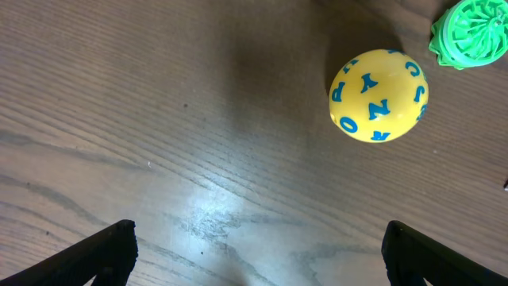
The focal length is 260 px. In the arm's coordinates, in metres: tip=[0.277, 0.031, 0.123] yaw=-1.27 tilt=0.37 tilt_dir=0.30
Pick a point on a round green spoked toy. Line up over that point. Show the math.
Round green spoked toy: pixel (470, 30)
Going straight down, the gripper lands at: (254, 168)
Offset right in the picture ≈ 0.161 m
Offset up in the picture ≈ 0.112 m
Picture right, in the arm's axes = (cos(yaw), sin(yaw)) = (cos(-1.27), sin(-1.27)) = (0.296, -0.955)
Picture up, in the arm's axes = (-sin(yaw), cos(yaw)) = (0.955, 0.296)
Move = offset right × picture right + offset up × picture up = 0.161 × (0.296, -0.955) + 0.112 × (0.955, 0.296) = (0.155, -0.121) m
Goal = tip + move = (0.277, 0.031) + (0.155, -0.121) = (0.432, -0.090) m
Length of the move = √(0.155² + (-0.121)²) = 0.197 m
Lined up before the move (within 0.02 m)? 0.197 ≥ 0.02, so no
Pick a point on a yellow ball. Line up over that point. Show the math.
Yellow ball: pixel (378, 96)
Going straight down, the gripper lands at: (254, 168)
Offset right in the picture ≈ 0.077 m
Offset up in the picture ≈ 0.059 m
Picture right, in the arm's axes = (cos(yaw), sin(yaw)) = (cos(-1.27), sin(-1.27)) = (0.296, -0.955)
Picture up, in the arm's axes = (-sin(yaw), cos(yaw)) = (0.955, 0.296)
Move = offset right × picture right + offset up × picture up = 0.077 × (0.296, -0.955) + 0.059 × (0.955, 0.296) = (0.079, -0.056) m
Goal = tip + move = (0.277, 0.031) + (0.079, -0.056) = (0.356, -0.025) m
Length of the move = √(0.079² + (-0.056)²) = 0.097 m
Lined up before the move (within 0.02 m)? 0.097 ≥ 0.02, so no
